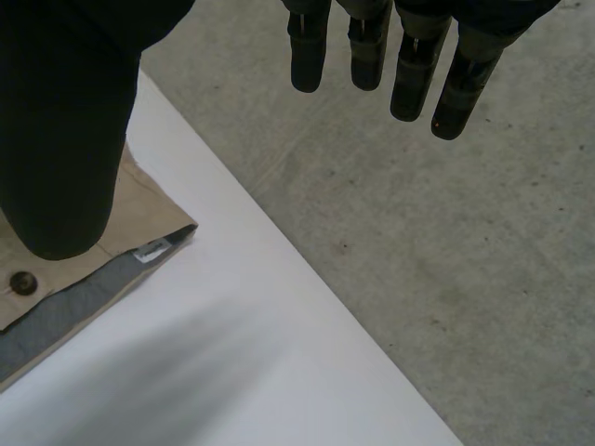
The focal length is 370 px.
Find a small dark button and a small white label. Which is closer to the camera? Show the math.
Small dark button: pixel (23, 282), depth ≈ 29.6 cm
Small white label: pixel (147, 253), depth ≈ 40.5 cm
Compare the depths: 29.6 < 40.5
Answer: small dark button
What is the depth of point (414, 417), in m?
0.566
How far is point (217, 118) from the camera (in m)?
0.772
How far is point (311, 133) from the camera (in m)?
0.691
